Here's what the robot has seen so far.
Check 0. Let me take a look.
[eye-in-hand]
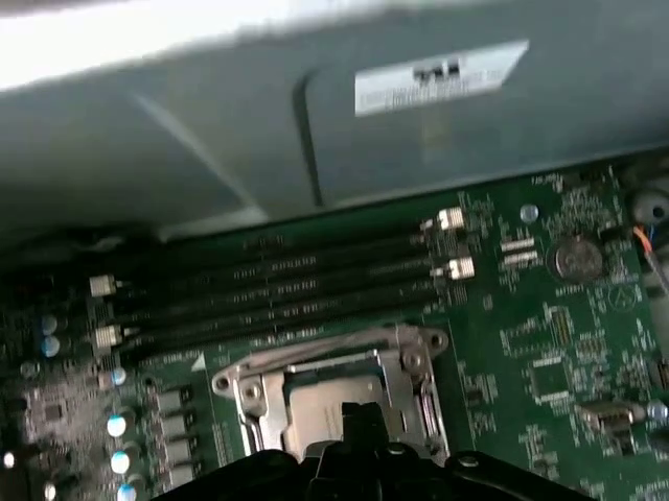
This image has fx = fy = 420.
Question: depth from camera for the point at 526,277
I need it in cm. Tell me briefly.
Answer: 18.2 cm.

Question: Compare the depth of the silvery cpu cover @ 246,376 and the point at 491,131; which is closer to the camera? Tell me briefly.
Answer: The nearer one is the point at 491,131.

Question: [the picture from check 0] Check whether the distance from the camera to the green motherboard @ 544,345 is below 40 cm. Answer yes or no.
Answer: Yes.

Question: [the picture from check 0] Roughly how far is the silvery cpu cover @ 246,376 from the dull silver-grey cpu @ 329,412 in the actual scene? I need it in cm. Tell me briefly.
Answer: Estimated: 3.8 cm.

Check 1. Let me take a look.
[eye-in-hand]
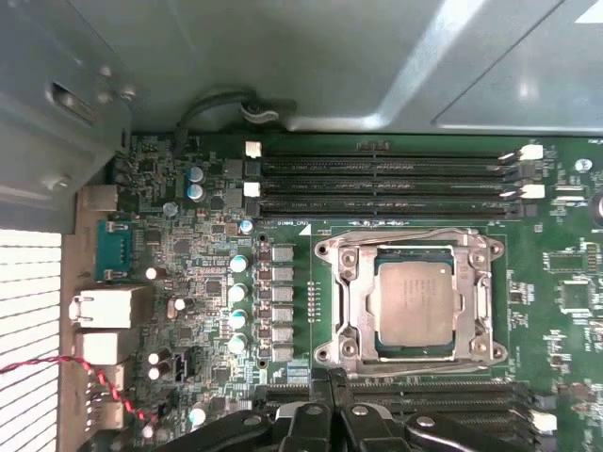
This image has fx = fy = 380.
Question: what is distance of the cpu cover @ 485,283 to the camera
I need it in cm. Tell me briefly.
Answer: Somewhere near 19.5 cm.

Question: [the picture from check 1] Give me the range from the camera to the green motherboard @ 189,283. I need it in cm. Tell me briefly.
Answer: Maybe 19.7 cm.

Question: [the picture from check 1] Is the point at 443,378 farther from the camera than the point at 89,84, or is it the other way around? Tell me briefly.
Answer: The point at 443,378, it's more distant.

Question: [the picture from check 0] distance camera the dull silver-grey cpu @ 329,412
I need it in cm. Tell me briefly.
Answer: Close to 16.9 cm.

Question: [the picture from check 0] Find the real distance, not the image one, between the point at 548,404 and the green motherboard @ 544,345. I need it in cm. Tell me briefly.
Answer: It comes to 2.6 cm.

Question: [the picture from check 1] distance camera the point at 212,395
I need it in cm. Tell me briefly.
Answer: 19.5 cm, roughly.

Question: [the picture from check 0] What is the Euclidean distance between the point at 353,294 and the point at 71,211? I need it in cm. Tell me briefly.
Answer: Looks like 10.8 cm.

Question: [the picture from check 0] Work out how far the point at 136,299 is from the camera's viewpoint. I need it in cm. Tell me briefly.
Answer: 17.9 cm or so.

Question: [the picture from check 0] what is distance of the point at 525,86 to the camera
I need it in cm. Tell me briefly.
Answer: I'd say 8.8 cm.

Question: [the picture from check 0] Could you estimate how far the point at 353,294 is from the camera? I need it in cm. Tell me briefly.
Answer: That's 17.8 cm.

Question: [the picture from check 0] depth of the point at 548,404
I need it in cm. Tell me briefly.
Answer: 17.8 cm or so.

